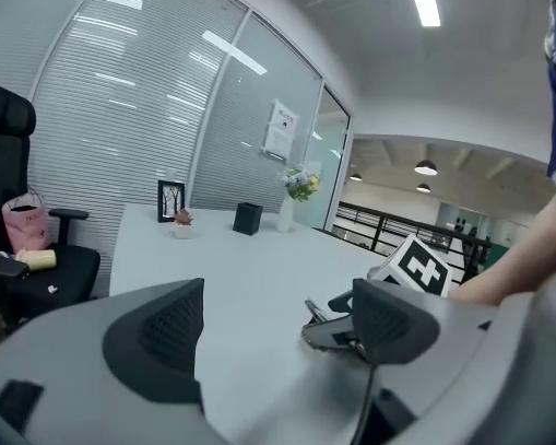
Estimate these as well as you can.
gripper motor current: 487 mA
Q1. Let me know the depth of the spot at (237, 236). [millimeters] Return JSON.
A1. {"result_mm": 620}

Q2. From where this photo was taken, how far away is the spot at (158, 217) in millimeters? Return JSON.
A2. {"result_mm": 525}

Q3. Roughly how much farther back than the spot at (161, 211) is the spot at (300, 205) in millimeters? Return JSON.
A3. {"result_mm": 1466}

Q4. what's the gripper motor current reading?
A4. The gripper motor current is 487 mA.

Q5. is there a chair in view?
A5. Yes, there's a black chair on the left.

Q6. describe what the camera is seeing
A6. A white table in an office with a few decorations along its far side, gripper jaws in the foreground and a person's arm reaching in from the right.

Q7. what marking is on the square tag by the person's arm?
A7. a white cross-like shape on black

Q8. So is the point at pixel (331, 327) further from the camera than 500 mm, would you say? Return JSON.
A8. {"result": false}

